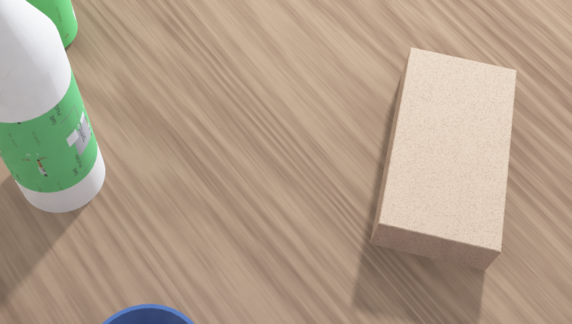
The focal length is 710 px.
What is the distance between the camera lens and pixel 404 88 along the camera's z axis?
2.159 ft

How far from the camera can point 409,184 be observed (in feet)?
1.998

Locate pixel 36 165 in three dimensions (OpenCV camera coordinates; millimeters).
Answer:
(-194, 2, 550)

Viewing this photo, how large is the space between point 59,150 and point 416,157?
30.0 centimetres

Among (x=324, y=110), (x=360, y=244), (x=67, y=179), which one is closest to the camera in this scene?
(x=67, y=179)

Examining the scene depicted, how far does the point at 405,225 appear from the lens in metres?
0.590

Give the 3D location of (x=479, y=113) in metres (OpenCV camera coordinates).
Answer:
(0.178, -0.044, 0.649)

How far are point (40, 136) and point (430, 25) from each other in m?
0.430

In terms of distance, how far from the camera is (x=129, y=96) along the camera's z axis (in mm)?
690

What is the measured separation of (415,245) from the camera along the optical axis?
610mm

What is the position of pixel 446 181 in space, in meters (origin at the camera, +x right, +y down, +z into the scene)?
(0.139, 0.017, 0.612)

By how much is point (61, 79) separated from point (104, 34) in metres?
0.241

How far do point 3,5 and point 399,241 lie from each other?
0.364 meters

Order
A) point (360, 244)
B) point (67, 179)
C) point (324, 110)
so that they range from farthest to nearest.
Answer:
point (324, 110) → point (360, 244) → point (67, 179)

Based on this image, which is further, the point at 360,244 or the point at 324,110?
the point at 324,110

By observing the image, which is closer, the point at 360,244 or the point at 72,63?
the point at 360,244

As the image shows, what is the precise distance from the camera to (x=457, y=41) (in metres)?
0.747

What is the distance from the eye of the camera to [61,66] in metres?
0.492

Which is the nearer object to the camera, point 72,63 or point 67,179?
point 67,179

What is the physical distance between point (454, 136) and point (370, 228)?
112 mm

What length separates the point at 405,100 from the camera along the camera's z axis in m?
0.651

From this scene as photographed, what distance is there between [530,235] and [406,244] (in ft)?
0.399

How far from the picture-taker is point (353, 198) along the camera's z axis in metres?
0.650
